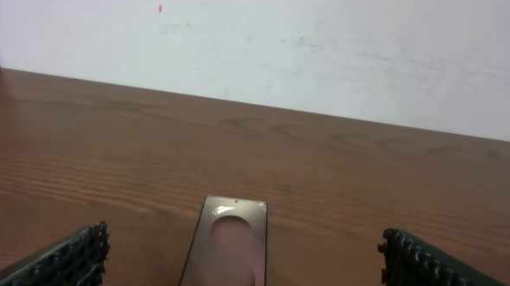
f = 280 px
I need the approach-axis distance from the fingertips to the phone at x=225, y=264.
Around 11.5 cm
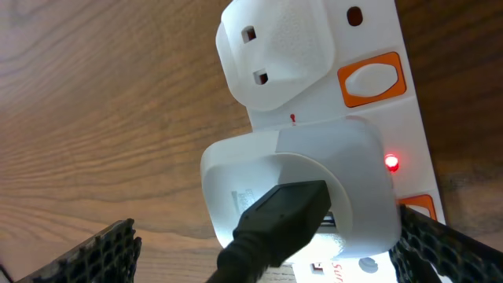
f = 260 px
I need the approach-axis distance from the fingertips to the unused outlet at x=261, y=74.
Around 3.5 cm
